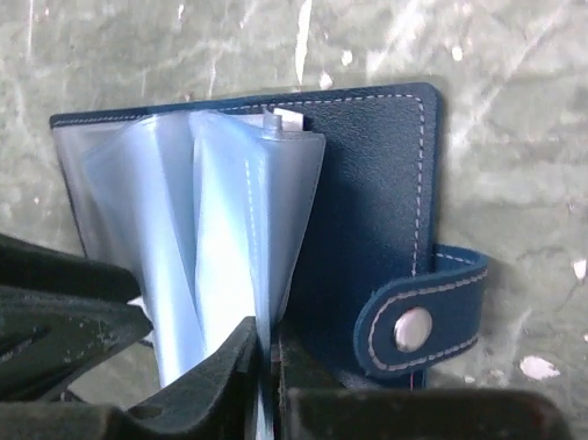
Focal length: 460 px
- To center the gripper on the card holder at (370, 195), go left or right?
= right
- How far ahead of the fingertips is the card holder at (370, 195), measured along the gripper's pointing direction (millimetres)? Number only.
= 14
